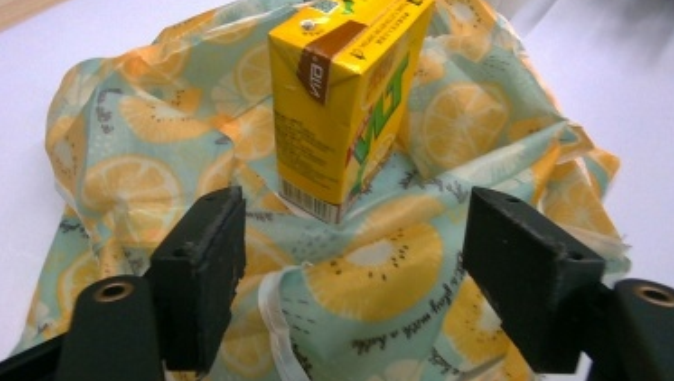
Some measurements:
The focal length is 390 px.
Question: the depth at pixel (x=355, y=121)? Use cm. Round it.
Answer: 16

Question: the depth at pixel (x=237, y=242)? Use cm. Round it.
Answer: 9

Question: the depth at the yellow juice carton located at (x=337, y=89)? Use cm. Round it.
Answer: 14

Question: the depth at pixel (x=519, y=130)? Use cm. Round it.
Answer: 18

Question: the depth at the crumpled lemon-print cloth located at (x=136, y=154)? Use cm. Round it.
Answer: 17

